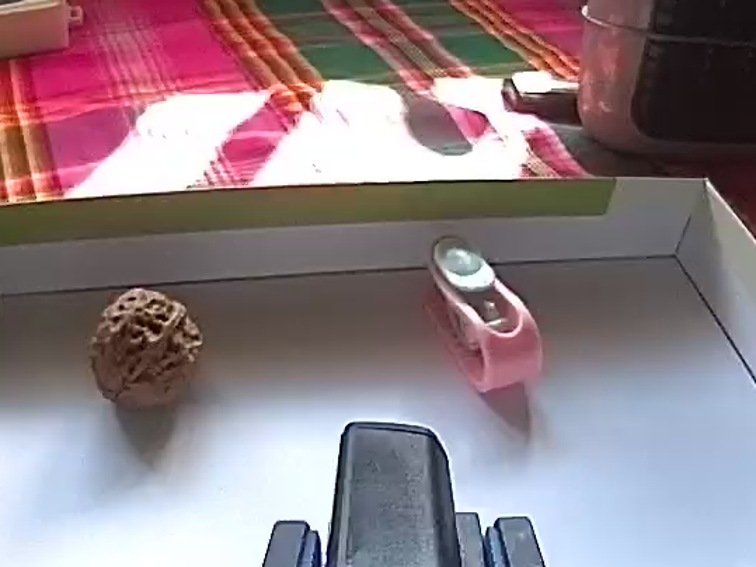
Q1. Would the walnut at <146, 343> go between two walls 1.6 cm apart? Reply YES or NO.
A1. NO.

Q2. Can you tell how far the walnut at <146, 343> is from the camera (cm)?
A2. 21.5

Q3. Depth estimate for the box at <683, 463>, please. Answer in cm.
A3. 23.9

